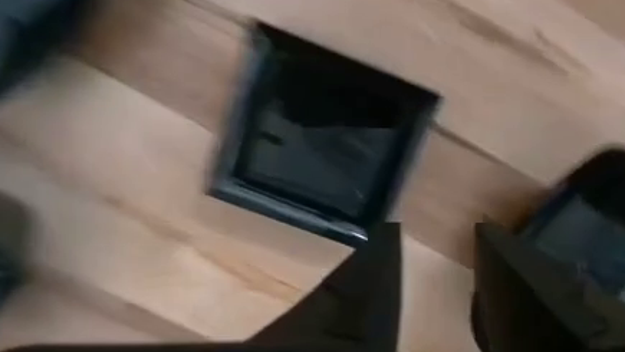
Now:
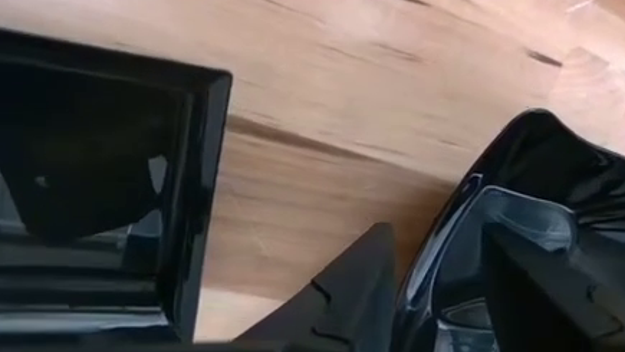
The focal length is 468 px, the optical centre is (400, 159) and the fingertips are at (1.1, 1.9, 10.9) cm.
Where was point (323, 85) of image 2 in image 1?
[490, 111]
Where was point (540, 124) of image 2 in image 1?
[621, 160]
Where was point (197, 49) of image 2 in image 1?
[426, 79]
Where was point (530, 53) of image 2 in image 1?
out of view
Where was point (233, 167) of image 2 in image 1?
[426, 153]
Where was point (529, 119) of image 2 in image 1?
[613, 155]
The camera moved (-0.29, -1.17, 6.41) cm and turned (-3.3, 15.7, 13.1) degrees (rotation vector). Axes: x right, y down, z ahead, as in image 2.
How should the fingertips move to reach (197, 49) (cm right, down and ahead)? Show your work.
Match in image 1: (426, 79)
Lens distortion: small
Corrected for the turn = (426, 79) rotated by (3.3, -15.7, -13.1) degrees = (274, 59)
Disparity in x = 274 - 197 = 77 px
Pixels from centre = 274 - 400 = -126 px
Depth = (focal length * move right - pixels from centre * move ahead) / disparity = (468 * (-0.29) - (-126) * 6.41) / 77 = (-135.72 - (-807.66)) / 77 = 671.94 / 77 = 8.7 cm
Right of the camera = (x - centre x) * depth / focal length = (197 - 400) * 8.7 / 468 = -3.8 cm
Down from the camera = (y - centre y) * depth / focal length = (49 - 159) * 8.7 / 468 = -2.0 cm
From the fingertips = (right, down, depth) - fingertips = (-3.8, -2.0, 8.7) - (1.1, 1.9, 10.9) = (-4.9, -3.9, -2.2) cm
Would the fingertips close on that exact spot? no
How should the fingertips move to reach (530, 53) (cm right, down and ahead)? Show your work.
Match in image 1: out of view, so can't triangulate
Depth ≈ 11.7 cm
Right of the camera = (x - centre x) * depth / focal length = (530 - 400) * 11.7 / 468 = 3.2 cm
Down from the camera = (y - centre y) * depth / focal length = (53 - 159) * 11.7 / 468 = -2.6 cm
From the fingertips = (right, down, depth) - fingertips = (3.2, -2.6, 11.7) - (1.1, 1.9, 10.9) = (2.1, -4.5, 0.8) cm
Would the fingertips close on that exact spot? no
